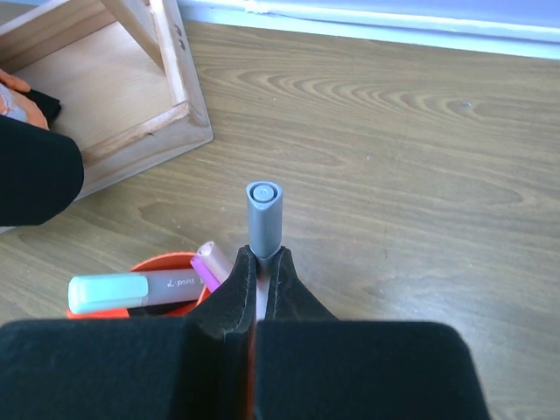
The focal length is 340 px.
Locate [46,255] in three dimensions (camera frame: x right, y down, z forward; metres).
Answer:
(-0.259, 0.048, 0.374)

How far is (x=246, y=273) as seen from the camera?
11.3 centimetres

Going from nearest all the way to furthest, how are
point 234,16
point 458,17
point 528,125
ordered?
point 528,125, point 458,17, point 234,16

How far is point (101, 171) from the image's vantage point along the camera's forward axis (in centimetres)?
34.9

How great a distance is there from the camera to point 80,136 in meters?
0.401

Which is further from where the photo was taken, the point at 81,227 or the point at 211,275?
the point at 81,227

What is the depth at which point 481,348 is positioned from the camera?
0.258m

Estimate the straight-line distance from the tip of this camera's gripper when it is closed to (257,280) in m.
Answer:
0.043

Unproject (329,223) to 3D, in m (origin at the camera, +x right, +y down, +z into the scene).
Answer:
(0.042, 0.011, 0.311)

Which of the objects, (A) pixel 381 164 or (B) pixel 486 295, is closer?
(B) pixel 486 295

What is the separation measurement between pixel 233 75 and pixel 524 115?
0.286 m

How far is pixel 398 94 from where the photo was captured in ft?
1.074

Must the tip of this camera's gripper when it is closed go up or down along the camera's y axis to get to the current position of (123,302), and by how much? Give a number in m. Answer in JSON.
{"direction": "down", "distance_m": 0.039}

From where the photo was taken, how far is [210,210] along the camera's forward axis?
342mm

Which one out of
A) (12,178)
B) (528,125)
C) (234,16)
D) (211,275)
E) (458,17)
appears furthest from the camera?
(234,16)

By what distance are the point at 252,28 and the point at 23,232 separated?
0.352 meters

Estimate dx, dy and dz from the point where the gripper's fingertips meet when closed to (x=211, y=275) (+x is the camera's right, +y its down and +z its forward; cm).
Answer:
(-3.6, 1.8, 5.6)

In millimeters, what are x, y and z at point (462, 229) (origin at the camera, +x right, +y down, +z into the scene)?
(149, 15, 283)

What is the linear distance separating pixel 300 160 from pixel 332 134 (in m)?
0.040

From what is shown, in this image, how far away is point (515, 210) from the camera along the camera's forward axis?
277 mm

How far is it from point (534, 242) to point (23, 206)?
39.4cm

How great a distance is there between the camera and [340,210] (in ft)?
1.021

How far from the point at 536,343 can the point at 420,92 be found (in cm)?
23.0

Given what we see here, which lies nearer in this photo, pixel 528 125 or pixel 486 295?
pixel 486 295

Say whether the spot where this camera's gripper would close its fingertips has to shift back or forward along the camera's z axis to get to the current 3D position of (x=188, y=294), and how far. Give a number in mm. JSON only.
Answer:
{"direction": "forward", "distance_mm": 102}

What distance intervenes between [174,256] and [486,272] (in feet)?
0.785

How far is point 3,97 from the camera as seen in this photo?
0.278m
